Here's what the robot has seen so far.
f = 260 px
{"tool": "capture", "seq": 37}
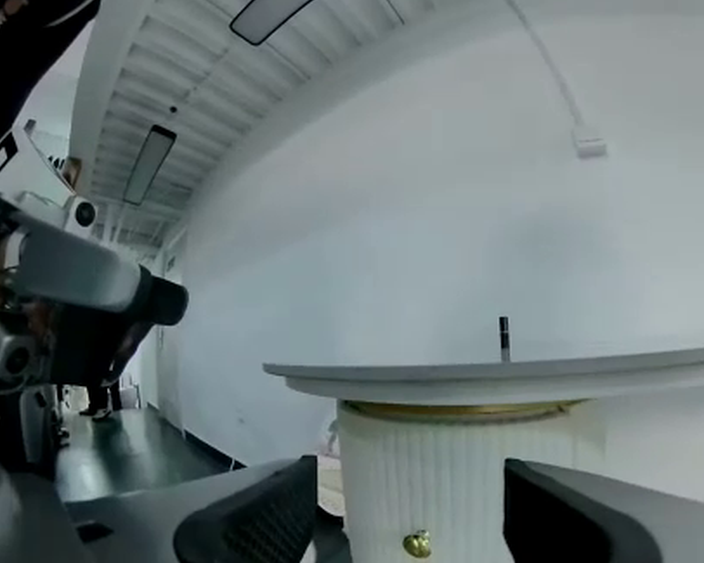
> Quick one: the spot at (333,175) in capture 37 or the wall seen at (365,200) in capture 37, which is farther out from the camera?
spot at (333,175) in capture 37
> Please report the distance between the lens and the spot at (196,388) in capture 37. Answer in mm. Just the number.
1810
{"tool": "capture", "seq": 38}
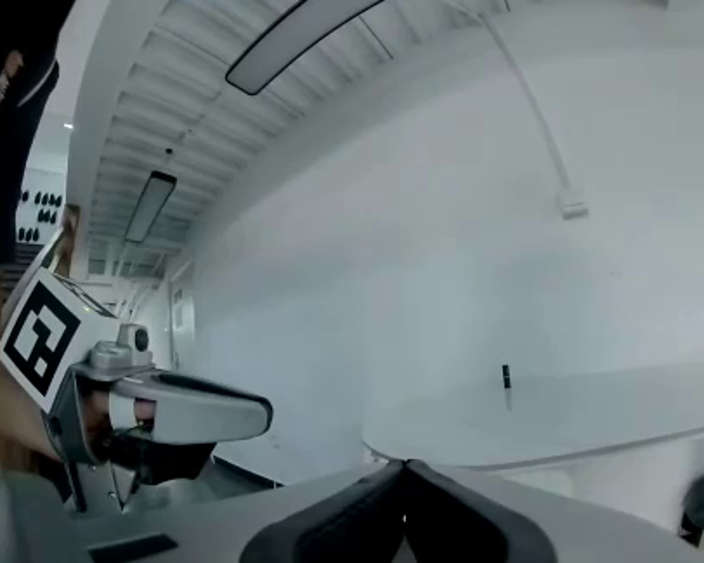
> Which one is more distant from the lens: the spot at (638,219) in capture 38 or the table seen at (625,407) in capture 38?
spot at (638,219) in capture 38
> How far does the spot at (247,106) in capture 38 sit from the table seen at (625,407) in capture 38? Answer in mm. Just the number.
2311
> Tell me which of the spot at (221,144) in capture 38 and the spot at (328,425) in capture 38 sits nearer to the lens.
spot at (328,425) in capture 38
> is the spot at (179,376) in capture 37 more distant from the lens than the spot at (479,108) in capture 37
Yes.
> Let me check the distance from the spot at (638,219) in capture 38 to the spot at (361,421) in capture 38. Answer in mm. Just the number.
1348
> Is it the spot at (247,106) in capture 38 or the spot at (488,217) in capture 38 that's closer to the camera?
spot at (488,217) in capture 38
